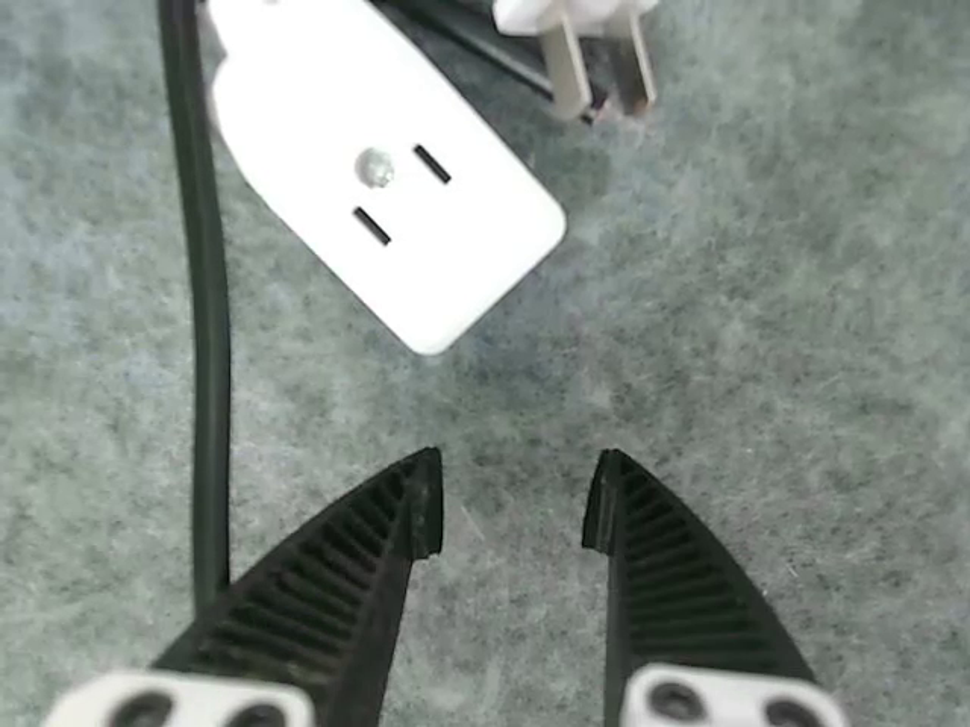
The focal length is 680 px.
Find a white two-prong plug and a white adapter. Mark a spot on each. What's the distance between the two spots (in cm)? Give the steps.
White two-prong plug: at (556, 21), depth ≈ 9.9 cm
White adapter: at (344, 129), depth ≈ 9.4 cm
Difference in the image plane ≈ 3.4 cm
Depth difference = 9.9 - 9.4 = 0.5 cm
Straight-line distance = √(difference in the image plane² + depth difference²) = √(3.4² + 0.5²) = 3.4 cm
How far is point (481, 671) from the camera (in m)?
0.14
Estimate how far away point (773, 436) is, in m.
0.13
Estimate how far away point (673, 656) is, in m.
0.09
